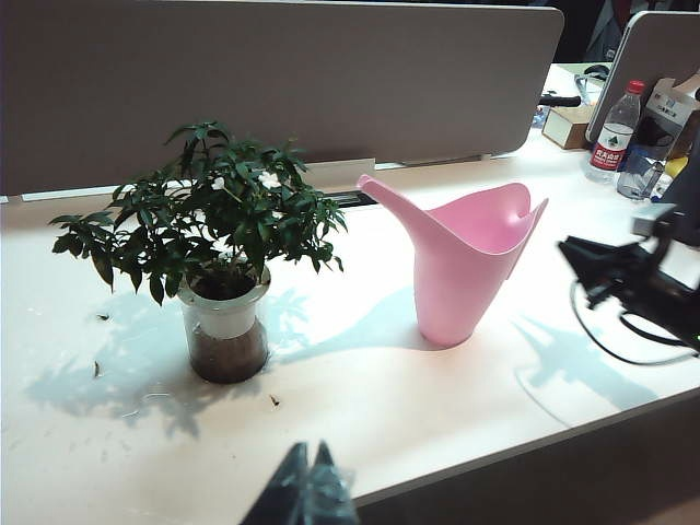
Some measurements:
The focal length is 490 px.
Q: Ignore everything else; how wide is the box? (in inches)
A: The real-world width of the box is close to 4.7 inches.
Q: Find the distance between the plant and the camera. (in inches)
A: In this image, the depth of the plant is roughly 18.9 inches.
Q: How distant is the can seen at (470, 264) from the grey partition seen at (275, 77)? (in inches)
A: A straight line from the grey partition to the can would be 21.8 inches long.
